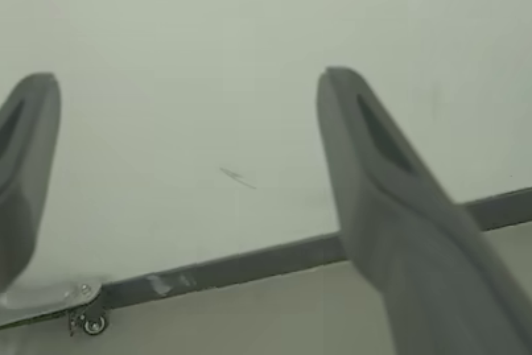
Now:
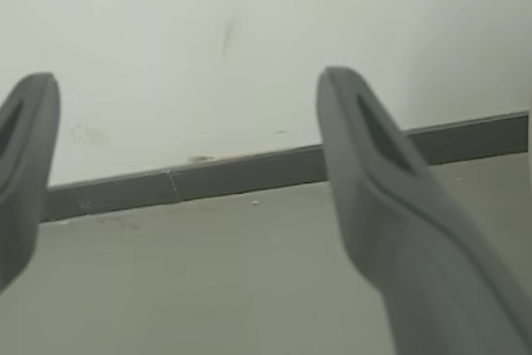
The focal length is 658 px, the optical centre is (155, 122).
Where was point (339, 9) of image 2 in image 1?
[524, 77]
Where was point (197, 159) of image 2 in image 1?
hidden
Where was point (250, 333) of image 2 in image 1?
hidden
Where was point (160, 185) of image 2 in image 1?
hidden
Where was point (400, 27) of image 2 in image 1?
out of view
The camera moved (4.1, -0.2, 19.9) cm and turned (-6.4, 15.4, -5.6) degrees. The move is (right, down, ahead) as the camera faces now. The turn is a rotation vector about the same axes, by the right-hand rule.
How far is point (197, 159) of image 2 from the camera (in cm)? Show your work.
Same point in image 1: hidden, so can't triangulate
Depth ≈ 71.2 cm
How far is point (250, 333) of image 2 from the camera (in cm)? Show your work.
Same point in image 1: hidden, so can't triangulate
Depth ≈ 59.3 cm
